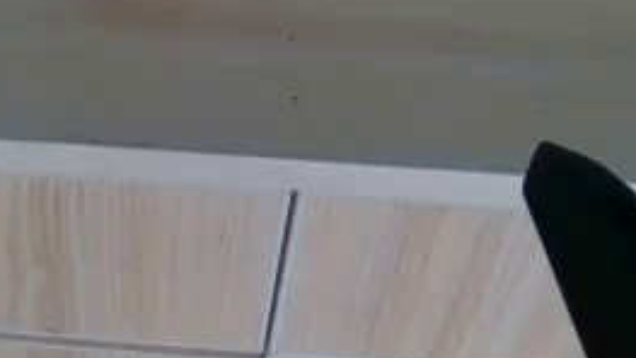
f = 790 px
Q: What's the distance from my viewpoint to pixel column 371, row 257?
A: It's about 43.9 cm away.
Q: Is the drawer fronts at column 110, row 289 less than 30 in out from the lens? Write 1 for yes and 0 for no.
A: 1
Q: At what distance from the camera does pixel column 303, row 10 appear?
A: 48.3 cm or so.
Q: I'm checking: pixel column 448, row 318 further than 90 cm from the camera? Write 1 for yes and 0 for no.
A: 0
